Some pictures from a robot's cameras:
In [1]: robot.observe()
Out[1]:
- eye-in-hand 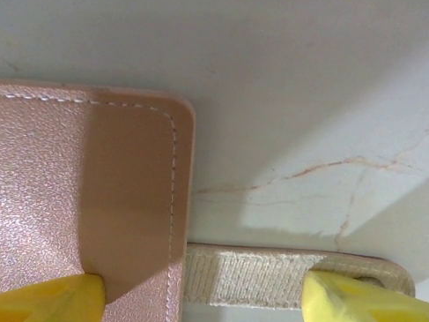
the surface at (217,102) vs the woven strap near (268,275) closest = surface at (217,102)
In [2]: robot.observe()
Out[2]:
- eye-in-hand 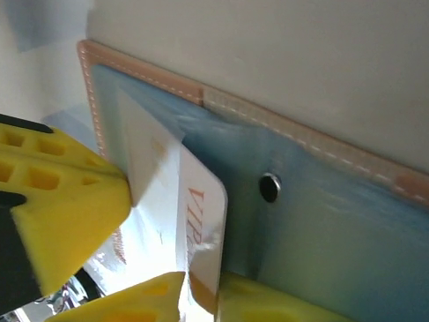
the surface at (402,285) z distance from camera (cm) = 6.2
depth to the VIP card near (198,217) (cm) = 8.5
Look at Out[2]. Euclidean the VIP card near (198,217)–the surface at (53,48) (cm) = 9.7
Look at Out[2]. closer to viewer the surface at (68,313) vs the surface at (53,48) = surface at (68,313)
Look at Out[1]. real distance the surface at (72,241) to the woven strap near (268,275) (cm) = 5.1
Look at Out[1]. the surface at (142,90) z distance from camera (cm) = 6.5
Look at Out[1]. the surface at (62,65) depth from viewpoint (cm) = 6.3
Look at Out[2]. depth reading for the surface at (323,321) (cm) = 6.6
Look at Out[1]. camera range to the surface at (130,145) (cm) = 6.9
